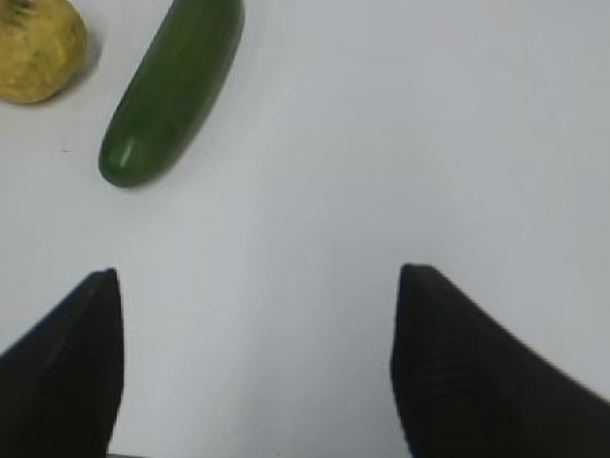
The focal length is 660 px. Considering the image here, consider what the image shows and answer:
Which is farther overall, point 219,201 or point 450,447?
point 219,201

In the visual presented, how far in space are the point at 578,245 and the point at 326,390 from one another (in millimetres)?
160

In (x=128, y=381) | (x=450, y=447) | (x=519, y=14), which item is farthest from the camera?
(x=519, y=14)

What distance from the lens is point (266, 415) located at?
0.325 meters

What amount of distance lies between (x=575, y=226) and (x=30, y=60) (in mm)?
314

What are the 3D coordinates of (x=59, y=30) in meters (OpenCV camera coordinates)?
(-0.138, -0.112, 0.362)

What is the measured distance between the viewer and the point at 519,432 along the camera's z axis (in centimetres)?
7.5

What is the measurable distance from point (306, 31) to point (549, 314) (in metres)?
0.233

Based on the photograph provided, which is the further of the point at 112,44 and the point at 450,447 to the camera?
the point at 112,44

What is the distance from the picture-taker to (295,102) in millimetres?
416

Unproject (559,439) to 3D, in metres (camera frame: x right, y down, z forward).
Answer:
(0.026, 0.021, 0.073)

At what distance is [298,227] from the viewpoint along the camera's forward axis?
0.374 m

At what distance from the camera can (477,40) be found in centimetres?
44.6

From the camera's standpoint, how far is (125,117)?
0.355 meters

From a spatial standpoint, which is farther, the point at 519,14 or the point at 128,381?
the point at 519,14

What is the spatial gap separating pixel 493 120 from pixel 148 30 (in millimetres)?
232

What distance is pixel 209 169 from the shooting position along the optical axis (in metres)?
0.389

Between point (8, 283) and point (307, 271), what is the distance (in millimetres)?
158

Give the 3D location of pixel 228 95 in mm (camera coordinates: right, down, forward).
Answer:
(-48, -84, 416)

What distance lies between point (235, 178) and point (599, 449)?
1.072ft

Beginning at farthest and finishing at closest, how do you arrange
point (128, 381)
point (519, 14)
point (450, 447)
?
point (519, 14) → point (128, 381) → point (450, 447)

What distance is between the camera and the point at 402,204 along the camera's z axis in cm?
38.4

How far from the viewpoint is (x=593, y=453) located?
70 mm
